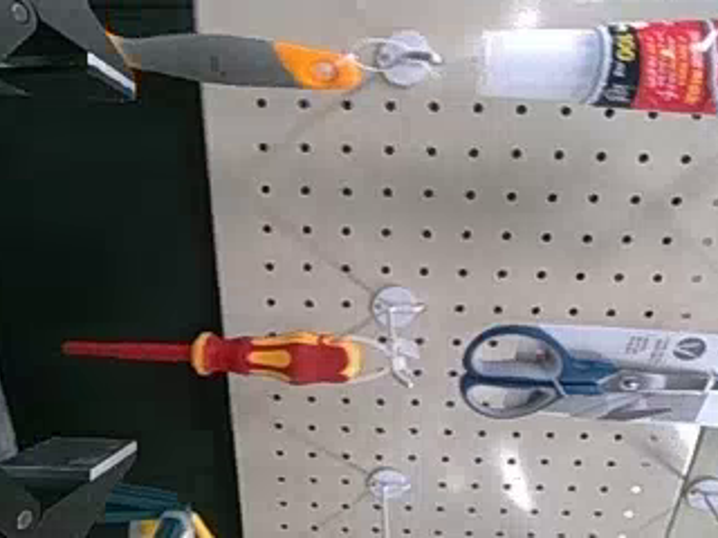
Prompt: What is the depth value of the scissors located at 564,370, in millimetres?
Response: Estimated at 285 millimetres.

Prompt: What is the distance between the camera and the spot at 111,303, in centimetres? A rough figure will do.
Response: 40 centimetres or so.

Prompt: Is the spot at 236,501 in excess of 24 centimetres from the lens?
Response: yes

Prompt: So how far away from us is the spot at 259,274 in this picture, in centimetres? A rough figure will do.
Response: Roughly 37 centimetres.

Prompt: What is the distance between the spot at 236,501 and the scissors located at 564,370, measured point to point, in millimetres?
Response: That's roughly 343 millimetres.

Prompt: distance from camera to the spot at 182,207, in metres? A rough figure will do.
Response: Its depth is about 0.37 metres.

